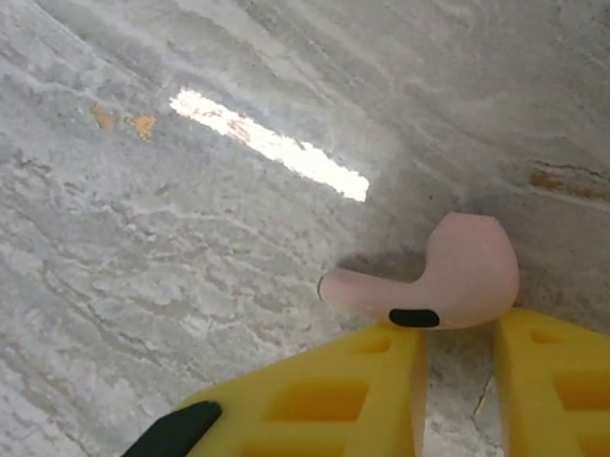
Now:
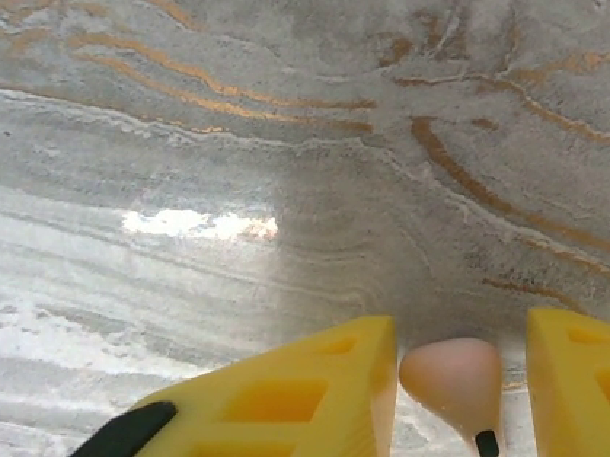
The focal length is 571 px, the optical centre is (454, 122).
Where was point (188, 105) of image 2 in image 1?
out of view
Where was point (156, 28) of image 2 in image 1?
out of view
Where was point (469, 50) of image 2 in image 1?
out of view
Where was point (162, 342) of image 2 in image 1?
out of view
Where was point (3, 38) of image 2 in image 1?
out of view
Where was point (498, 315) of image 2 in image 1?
out of view
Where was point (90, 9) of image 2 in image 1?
out of view
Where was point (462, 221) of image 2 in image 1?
out of view
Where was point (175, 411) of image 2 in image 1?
on the gripper
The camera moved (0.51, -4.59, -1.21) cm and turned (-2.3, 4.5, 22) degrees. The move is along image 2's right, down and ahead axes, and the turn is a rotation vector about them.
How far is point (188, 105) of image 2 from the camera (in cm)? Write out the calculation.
In image 1: out of view, so can't triangulate
Depth by eye ~ 8.3 cm
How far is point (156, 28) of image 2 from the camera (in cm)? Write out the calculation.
In image 1: out of view, so can't triangulate
Depth by eye ~ 7.9 cm
